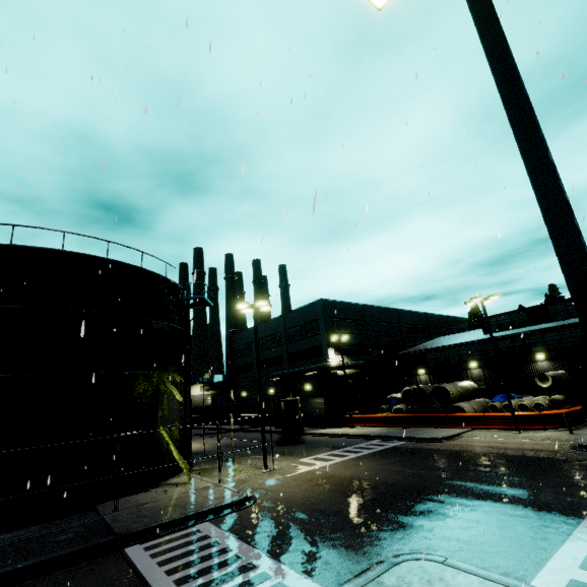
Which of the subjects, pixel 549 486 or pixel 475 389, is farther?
pixel 475 389

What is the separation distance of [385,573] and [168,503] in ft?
33.5

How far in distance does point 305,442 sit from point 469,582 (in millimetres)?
23665

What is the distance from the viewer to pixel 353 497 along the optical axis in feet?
43.1

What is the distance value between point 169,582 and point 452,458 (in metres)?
15.9

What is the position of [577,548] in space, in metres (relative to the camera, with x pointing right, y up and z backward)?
(6.91, -6.27, -8.02)

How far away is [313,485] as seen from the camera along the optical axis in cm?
1519

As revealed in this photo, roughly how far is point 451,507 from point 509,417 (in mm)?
17089

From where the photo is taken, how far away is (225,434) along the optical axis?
137 feet

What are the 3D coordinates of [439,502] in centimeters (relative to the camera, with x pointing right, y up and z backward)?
(527, -764, -1181)

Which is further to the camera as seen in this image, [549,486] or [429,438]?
[429,438]

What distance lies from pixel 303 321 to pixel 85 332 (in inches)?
1162

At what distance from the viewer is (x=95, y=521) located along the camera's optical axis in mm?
12425

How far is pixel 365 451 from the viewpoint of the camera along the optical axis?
22.3m

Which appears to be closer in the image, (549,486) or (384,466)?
(549,486)

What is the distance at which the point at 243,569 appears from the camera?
8251 millimetres

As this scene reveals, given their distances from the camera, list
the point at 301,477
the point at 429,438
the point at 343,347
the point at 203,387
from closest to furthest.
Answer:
the point at 301,477, the point at 429,438, the point at 343,347, the point at 203,387

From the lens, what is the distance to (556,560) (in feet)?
25.0

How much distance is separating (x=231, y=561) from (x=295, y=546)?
1.85 meters

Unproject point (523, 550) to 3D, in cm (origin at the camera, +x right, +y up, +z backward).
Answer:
(569, -643, -812)

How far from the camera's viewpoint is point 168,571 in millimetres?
8433

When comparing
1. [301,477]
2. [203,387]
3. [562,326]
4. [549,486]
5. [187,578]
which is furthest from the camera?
[203,387]

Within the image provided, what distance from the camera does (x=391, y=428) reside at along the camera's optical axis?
1265 inches
